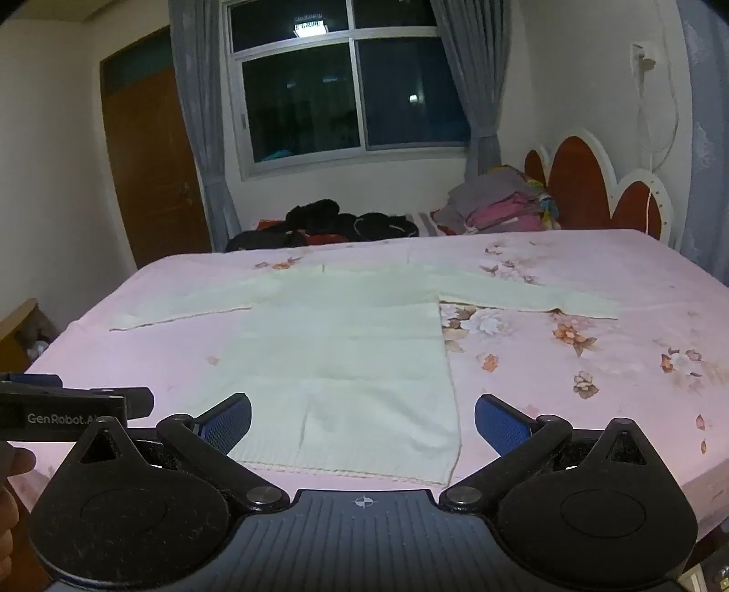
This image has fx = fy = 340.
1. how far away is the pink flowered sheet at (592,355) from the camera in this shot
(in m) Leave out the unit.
0.449
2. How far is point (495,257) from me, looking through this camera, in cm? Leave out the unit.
80.9
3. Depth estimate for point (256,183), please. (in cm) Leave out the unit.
221.0
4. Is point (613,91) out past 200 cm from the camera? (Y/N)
N.
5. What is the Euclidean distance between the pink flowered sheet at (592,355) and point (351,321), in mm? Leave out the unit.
419
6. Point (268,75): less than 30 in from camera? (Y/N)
N.
